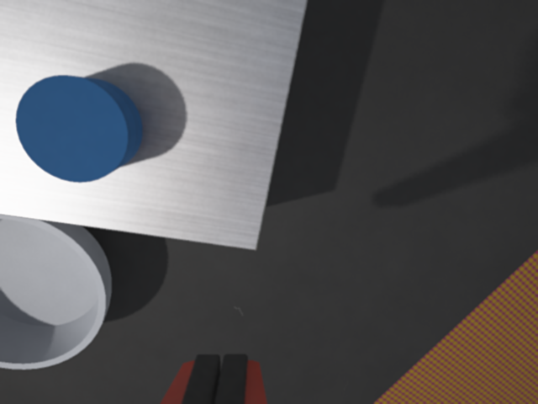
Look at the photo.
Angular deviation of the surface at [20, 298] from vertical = 90°
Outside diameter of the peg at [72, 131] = 3cm
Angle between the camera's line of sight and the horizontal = 72°
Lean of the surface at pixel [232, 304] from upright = 90°
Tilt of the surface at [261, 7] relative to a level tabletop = 0°
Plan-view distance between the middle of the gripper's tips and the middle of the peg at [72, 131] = 6cm
